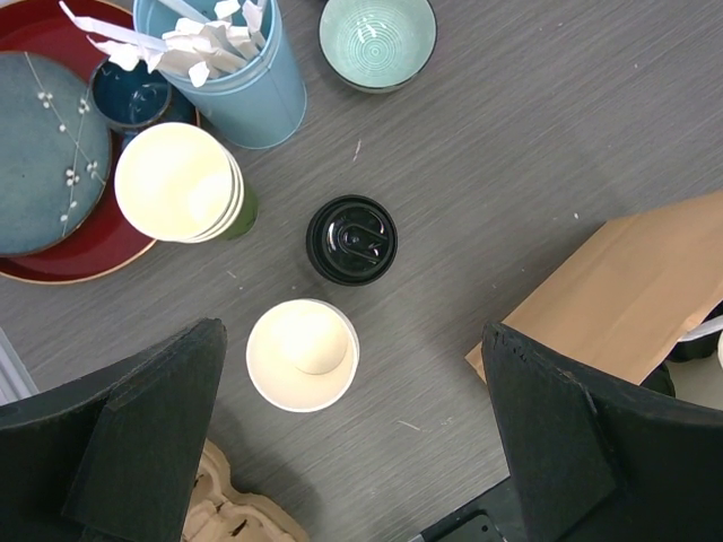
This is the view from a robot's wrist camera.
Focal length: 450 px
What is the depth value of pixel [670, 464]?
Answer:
Looks like 6.0 cm.
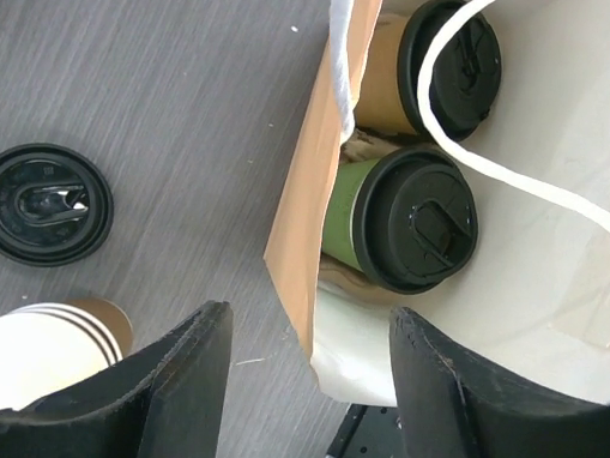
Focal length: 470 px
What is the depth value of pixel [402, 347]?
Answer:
Looks like 12.5 cm.
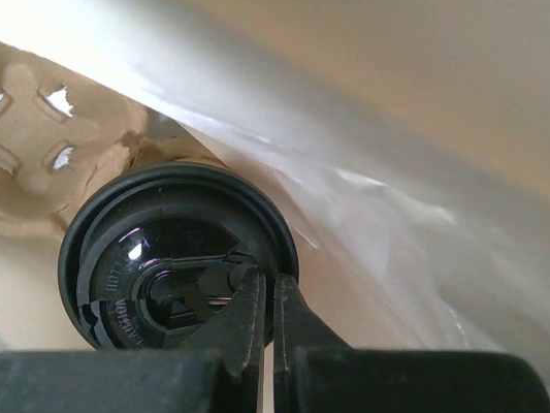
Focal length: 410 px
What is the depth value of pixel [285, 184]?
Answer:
Looks like 16.4 cm.
